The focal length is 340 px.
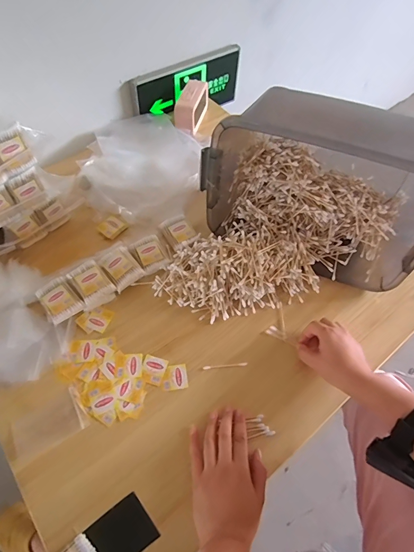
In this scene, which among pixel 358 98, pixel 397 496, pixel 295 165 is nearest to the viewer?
pixel 397 496

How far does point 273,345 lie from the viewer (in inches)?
22.07

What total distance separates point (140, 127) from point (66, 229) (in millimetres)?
306

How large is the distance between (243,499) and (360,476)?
237 millimetres

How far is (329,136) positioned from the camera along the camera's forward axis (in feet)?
1.497

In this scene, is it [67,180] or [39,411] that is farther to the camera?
[67,180]

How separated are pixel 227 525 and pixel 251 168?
0.568 m

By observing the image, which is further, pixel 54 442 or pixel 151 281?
pixel 151 281

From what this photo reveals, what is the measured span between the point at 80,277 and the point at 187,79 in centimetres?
61.3

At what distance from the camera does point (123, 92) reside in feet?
2.666

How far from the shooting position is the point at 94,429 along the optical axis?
495 mm

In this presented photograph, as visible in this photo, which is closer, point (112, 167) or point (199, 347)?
point (199, 347)

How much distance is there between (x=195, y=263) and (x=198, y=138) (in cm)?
40.4

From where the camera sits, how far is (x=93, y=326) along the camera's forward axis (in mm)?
581

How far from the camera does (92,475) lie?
46.7 centimetres

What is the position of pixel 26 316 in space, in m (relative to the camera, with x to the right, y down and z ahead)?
(-0.304, 0.068, 0.570)

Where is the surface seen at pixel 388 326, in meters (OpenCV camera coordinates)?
(0.327, 0.090, 0.609)

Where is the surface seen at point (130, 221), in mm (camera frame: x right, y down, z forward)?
(-151, -108, 669)

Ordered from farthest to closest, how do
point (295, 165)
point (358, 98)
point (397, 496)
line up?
point (358, 98), point (295, 165), point (397, 496)

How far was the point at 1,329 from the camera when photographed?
553 mm

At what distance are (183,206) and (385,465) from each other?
0.548 metres

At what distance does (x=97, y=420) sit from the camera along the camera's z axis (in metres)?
0.502

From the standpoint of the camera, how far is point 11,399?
0.523 metres
